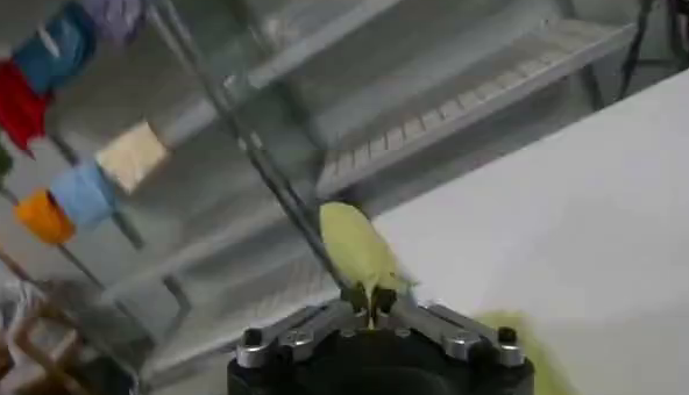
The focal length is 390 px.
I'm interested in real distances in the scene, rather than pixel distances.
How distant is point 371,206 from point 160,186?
0.839m

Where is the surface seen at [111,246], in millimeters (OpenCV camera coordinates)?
(-952, 202, 1555)

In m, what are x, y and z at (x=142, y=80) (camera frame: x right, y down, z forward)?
(-0.711, -0.411, 1.347)

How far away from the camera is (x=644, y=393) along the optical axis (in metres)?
0.259

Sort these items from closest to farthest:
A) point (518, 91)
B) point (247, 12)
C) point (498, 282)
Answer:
point (498, 282)
point (518, 91)
point (247, 12)

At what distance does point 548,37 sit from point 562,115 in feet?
1.011

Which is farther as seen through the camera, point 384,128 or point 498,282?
point 384,128

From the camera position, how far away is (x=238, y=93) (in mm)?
984

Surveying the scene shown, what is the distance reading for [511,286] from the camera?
15.25 inches

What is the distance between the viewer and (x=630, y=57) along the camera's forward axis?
4.001ft

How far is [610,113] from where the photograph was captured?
1.809ft

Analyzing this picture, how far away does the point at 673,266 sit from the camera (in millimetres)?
320

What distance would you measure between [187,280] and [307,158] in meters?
0.786

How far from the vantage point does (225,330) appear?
4.272ft

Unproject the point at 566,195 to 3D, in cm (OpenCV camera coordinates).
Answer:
(26.5, -0.2, 45.7)

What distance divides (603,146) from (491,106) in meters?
0.510

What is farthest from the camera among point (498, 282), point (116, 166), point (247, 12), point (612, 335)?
point (247, 12)

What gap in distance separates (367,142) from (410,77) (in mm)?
351

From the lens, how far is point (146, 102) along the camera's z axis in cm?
138.2

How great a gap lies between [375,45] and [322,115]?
0.996 ft

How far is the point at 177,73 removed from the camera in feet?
4.374

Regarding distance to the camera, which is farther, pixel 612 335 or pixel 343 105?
pixel 343 105

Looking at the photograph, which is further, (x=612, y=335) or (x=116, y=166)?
(x=116, y=166)
